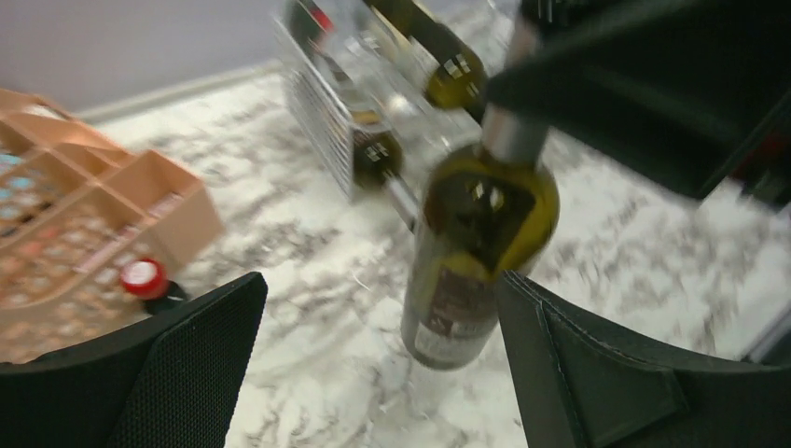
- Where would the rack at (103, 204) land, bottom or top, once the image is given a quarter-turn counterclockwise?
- Bottom
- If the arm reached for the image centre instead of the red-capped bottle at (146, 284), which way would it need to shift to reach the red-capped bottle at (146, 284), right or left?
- Left
